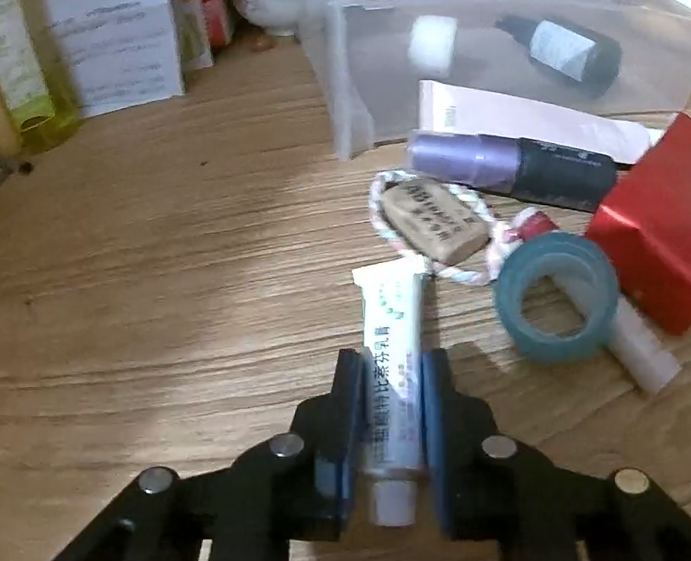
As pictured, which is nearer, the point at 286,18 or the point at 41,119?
the point at 41,119

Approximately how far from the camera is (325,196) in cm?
18.5

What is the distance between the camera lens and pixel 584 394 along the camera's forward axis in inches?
4.66

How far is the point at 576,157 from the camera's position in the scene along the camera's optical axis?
15.0 cm

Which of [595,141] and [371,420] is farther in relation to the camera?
[595,141]

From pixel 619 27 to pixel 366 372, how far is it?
21.1cm

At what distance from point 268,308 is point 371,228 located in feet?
0.170

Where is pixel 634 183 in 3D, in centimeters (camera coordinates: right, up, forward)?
(10.6, 3.5, 13.2)

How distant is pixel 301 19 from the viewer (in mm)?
263

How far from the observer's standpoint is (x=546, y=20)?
6.24 inches

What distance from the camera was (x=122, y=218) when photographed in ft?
0.626

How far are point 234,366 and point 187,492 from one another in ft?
0.218

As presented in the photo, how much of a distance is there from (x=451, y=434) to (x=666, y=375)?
7.8cm

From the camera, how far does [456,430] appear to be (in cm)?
8.5

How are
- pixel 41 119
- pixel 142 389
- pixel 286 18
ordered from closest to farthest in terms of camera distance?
pixel 142 389 < pixel 41 119 < pixel 286 18

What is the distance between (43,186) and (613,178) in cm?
30.7

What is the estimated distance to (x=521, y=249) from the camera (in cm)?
12.7

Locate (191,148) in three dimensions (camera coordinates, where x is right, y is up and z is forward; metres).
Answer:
(-0.086, 0.071, 0.221)

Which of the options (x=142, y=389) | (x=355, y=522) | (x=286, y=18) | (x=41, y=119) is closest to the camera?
(x=355, y=522)

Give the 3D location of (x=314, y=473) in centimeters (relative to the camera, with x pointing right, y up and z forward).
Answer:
(-0.7, -3.7, 7.8)

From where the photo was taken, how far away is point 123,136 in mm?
241

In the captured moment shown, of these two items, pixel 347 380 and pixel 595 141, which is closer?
pixel 347 380

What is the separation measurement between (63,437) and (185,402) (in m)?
0.052
